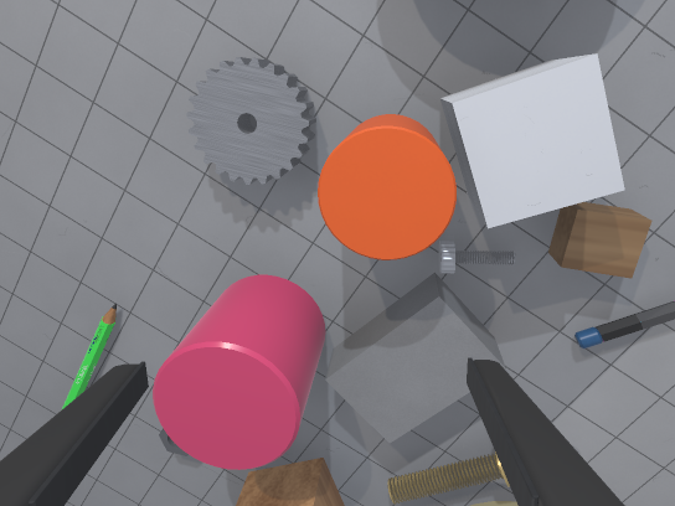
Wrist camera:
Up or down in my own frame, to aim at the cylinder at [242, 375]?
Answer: down
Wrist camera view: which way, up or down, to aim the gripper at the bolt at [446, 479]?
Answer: down
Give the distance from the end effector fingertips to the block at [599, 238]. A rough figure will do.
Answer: 13 cm
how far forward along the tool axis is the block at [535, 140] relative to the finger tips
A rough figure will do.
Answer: 5 cm
